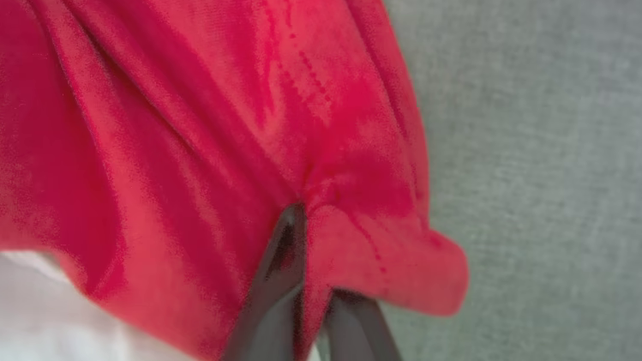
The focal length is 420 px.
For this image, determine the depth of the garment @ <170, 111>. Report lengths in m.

0.102 m

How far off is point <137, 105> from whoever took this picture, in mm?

105 mm

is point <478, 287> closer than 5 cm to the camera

No

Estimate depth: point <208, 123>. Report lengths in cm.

10.4 cm

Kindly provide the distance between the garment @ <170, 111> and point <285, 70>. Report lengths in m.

0.030 m

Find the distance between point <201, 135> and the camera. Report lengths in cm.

10.3 cm

